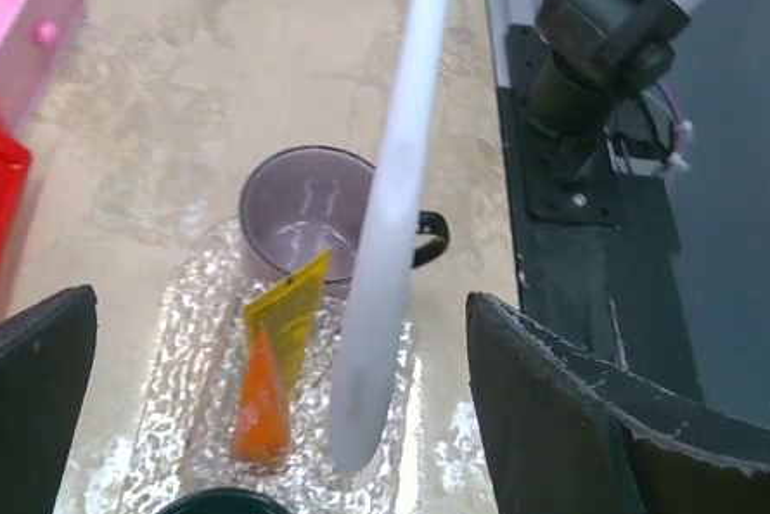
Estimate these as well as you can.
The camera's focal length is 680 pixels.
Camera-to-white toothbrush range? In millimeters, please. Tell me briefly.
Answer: Looks like 138 millimeters.
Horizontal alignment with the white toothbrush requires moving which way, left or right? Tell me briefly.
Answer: Easy: right.
